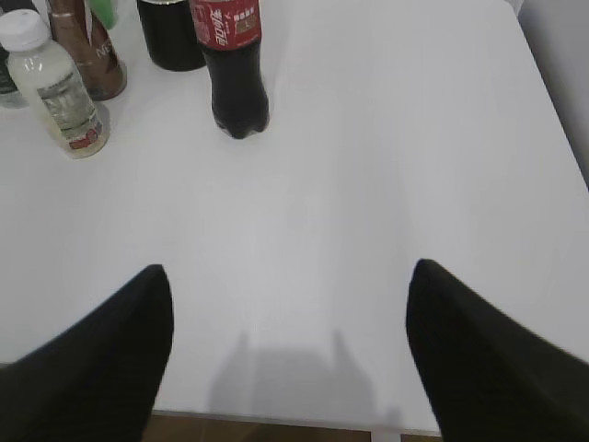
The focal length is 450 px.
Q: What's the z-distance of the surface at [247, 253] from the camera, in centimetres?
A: 39.8 cm
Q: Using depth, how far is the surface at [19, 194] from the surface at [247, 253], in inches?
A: 9.4 in
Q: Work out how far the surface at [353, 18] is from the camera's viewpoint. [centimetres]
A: 58.4 cm
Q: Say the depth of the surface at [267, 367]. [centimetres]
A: 34.2 cm
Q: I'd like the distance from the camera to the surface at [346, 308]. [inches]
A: 14.4 in
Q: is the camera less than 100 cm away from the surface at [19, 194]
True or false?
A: true
